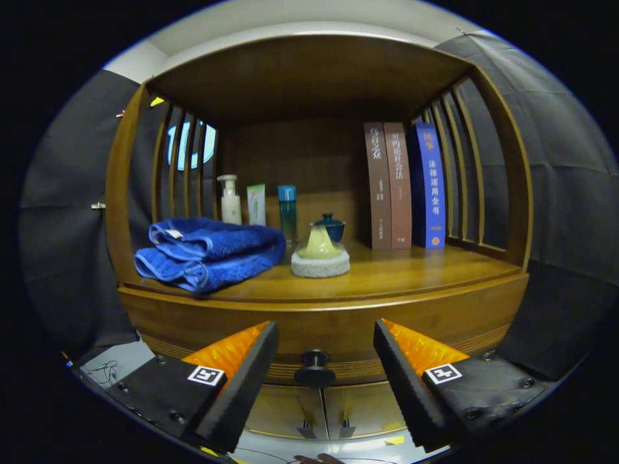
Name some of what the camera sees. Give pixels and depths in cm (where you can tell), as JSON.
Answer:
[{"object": "pump bottle", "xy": [229, 200], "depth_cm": 43.9}, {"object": "folded blue towel", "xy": [209, 252], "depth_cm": 21.1}, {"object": "countertop", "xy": [418, 267], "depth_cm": 23.4}, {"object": "teal bottle", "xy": [287, 209], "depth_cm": 43.5}, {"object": "tube", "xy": [256, 205], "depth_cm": 43.5}, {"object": "small blue lidded cup", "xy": [329, 225]}]

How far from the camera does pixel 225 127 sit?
489mm

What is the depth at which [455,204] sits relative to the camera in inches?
13.39

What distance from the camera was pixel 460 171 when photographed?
289mm

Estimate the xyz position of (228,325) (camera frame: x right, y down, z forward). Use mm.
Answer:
(-79, 100, 172)

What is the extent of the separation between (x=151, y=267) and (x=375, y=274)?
286mm

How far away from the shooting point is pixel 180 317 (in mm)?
176

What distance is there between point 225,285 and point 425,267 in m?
0.24

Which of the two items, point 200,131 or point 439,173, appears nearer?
point 439,173

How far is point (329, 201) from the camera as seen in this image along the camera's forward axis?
0.52 meters

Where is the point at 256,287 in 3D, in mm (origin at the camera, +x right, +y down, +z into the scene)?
(-58, 67, 214)

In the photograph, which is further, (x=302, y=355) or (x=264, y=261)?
(x=264, y=261)

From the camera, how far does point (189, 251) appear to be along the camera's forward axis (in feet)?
0.74

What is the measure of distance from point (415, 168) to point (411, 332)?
336mm

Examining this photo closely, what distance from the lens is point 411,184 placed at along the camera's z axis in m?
0.36

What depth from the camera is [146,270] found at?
0.23 m

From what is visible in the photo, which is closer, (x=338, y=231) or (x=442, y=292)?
(x=442, y=292)

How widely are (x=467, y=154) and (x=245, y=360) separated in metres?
0.43
